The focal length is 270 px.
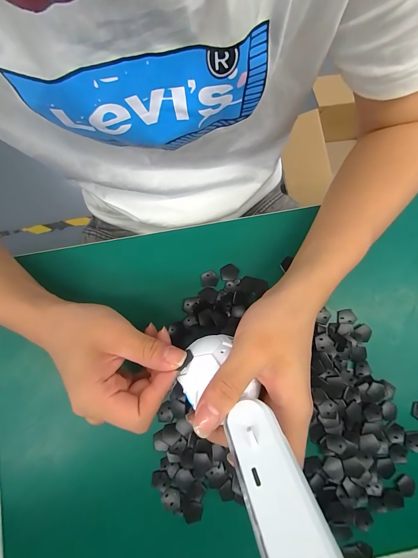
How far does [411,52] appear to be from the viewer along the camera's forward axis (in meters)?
0.20

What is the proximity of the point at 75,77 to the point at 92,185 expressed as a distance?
19.6cm

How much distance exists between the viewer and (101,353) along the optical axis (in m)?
0.19

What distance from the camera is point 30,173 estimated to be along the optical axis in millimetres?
1063

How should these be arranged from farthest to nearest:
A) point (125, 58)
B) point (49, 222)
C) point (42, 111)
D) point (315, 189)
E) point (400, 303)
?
1. point (49, 222)
2. point (315, 189)
3. point (400, 303)
4. point (42, 111)
5. point (125, 58)

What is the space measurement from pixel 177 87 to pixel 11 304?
22.2cm

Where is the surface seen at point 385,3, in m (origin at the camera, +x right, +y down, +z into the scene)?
(0.116, -0.181, 0.176)

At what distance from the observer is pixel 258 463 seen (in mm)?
139

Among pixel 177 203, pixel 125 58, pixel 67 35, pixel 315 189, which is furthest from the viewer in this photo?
pixel 315 189

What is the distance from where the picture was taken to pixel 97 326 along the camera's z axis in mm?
197

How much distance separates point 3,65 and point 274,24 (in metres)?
0.19

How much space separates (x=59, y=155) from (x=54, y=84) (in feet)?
0.29

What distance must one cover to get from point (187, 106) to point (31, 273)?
213mm

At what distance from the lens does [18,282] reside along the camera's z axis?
0.771 ft

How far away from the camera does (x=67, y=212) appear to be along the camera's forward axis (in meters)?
1.11

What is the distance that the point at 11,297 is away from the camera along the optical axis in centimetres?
22.0

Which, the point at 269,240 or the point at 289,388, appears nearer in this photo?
the point at 289,388

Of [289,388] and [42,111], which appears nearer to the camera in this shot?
[289,388]

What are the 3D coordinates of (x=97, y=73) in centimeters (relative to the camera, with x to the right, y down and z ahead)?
(-8.1, -14.9, 19.5)

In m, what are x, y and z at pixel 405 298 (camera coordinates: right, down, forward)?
(0.212, 0.021, 0.290)

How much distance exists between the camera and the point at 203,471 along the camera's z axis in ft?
0.84

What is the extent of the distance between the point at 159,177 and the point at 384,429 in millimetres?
378

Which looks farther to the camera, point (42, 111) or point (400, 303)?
point (400, 303)
